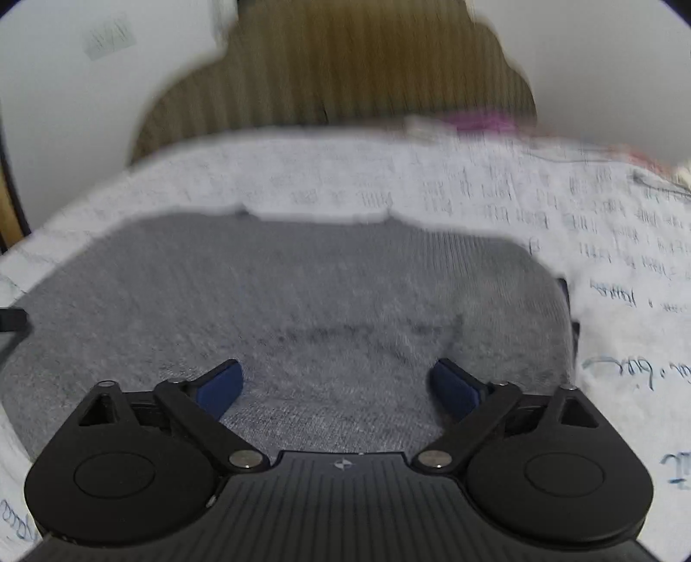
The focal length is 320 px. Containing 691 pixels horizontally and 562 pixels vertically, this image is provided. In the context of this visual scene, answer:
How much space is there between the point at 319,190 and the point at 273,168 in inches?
6.16

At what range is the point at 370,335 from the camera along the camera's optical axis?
0.524 ft

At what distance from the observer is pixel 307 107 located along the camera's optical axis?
97.0 cm

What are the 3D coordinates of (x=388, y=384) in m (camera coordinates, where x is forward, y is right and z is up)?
(0.134, 0.020, -0.041)

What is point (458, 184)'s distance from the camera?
0.35m

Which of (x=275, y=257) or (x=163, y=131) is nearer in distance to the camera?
(x=275, y=257)

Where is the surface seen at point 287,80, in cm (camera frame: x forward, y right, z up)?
(89.0, -18.6, 69.6)

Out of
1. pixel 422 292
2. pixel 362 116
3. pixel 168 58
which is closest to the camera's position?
pixel 422 292

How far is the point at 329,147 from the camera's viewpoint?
55.2 cm

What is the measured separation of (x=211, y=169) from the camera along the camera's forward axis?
53.0cm

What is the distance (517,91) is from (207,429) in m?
1.99

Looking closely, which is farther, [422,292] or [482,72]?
[482,72]

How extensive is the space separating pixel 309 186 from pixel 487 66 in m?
1.48

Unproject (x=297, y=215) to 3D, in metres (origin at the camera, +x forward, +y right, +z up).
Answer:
(0.303, -0.044, 0.072)

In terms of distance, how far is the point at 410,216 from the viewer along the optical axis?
28.5 centimetres

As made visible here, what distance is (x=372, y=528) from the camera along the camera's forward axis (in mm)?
40

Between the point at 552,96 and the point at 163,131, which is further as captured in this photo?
the point at 552,96

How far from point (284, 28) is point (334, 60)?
215mm

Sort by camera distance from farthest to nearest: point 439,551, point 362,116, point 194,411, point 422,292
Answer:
point 362,116
point 422,292
point 194,411
point 439,551

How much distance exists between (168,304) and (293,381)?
0.11m

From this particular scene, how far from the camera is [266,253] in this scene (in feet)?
0.81

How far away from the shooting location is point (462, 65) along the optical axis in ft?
3.72

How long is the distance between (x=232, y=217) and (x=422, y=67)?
1214mm
